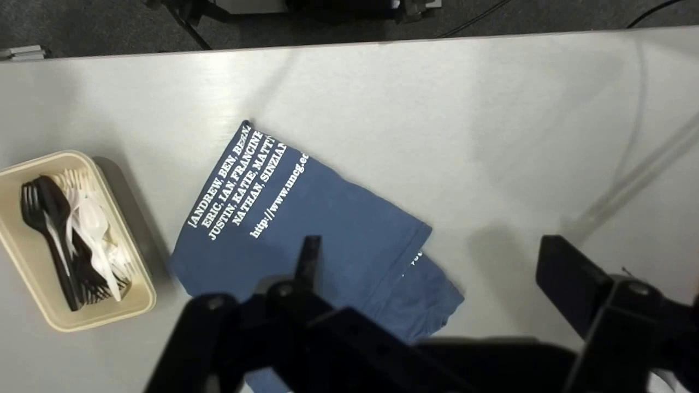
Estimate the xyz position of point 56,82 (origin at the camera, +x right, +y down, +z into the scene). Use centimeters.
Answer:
(-36.3, -14.2, 49.5)

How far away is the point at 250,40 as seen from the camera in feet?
3.870

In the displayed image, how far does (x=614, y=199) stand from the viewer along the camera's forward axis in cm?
52.2

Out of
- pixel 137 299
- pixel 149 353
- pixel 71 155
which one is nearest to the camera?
pixel 71 155

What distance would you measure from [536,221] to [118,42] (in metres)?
1.316

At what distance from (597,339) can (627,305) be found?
0.086 feet

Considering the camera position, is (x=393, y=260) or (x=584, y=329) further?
(x=393, y=260)

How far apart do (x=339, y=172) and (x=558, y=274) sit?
1.253ft

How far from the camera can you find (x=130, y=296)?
21.88 inches

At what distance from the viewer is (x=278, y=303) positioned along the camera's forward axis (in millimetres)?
109

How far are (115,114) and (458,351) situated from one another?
541 mm

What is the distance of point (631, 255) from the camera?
1.808 ft

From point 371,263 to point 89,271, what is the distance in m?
0.385

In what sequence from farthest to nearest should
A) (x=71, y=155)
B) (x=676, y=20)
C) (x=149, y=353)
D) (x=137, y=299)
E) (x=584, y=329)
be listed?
1. (x=676, y=20)
2. (x=149, y=353)
3. (x=137, y=299)
4. (x=71, y=155)
5. (x=584, y=329)

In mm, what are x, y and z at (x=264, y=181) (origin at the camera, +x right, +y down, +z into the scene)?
(-109, -20, 507)

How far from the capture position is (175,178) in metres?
0.527

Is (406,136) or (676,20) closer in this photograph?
(406,136)

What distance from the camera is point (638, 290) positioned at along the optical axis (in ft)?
0.373

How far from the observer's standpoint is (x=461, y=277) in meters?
0.558

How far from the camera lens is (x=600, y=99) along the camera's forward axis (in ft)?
1.575

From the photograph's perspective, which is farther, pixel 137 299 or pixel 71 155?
pixel 137 299

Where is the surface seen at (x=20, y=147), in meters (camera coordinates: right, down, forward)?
(-0.430, -0.065, 0.523)

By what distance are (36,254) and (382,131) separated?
483mm
